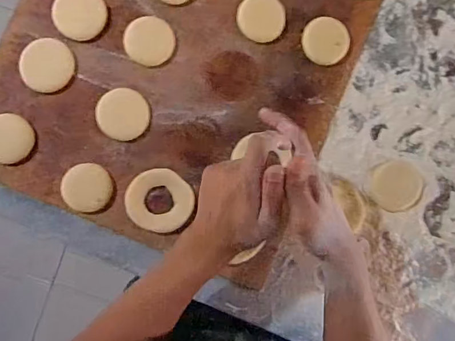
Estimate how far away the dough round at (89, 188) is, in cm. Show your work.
Edges: (59, 188), (113, 188)
True span ≈ 6.7 cm
Span in the image = 113 - 59 = 54 px
Focal length ≈ 450 px
Depth = focal length × true span / span in the image = 450 × 6.7 / 54 = 55.8 cm
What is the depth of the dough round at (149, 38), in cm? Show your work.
Edges: (122, 41), (176, 41)
True span ≈ 6.9 cm
Span in the image = 176 - 122 = 54 px
Depth = focal length × true span / span in the image = 450 × 6.9 / 54 = 57.5 cm
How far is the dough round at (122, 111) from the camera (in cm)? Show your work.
Edges: (94, 114), (150, 114)
True span ≈ 7.1 cm
Span in the image = 150 - 94 = 56 px
Depth = focal length × true span / span in the image = 450 × 7.1 / 56 = 57.1 cm
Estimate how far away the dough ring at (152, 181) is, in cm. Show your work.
Edges: (124, 200), (195, 200)
True span ≈ 8.9 cm
Span in the image = 195 - 124 = 71 px
Depth = focal length × true span / span in the image = 450 × 8.9 / 71 = 56.4 cm
